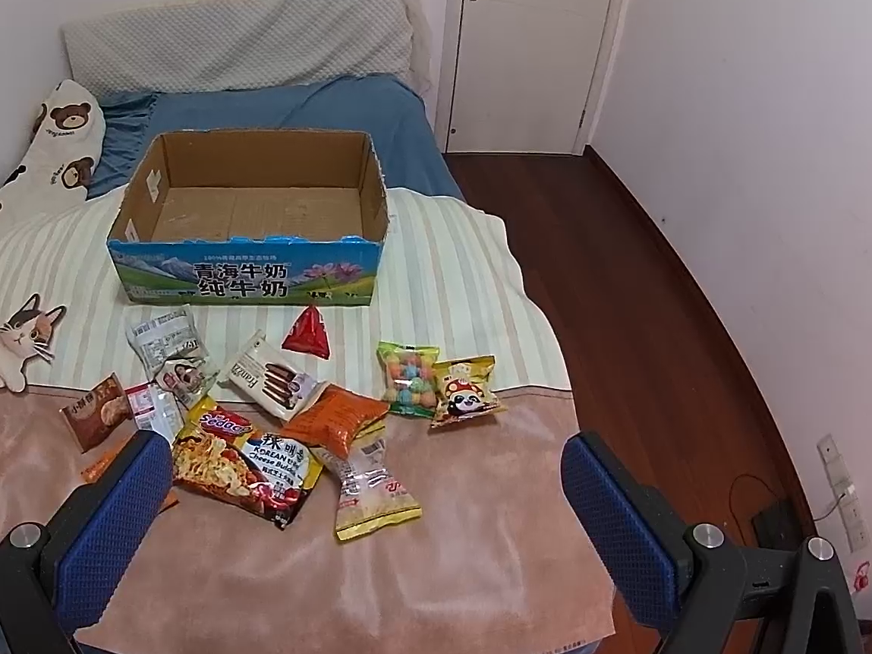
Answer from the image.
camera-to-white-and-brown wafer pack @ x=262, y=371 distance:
0.529 m
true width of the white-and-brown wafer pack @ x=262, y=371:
0.064 m
